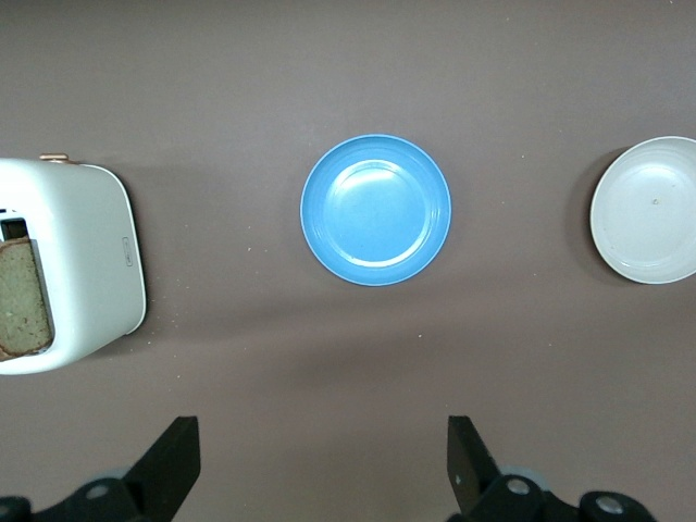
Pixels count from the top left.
Which object, the bread slice or the blue plate, has more distance to the camera?
blue plate
The blue plate width (metres)? Digits only.
0.199
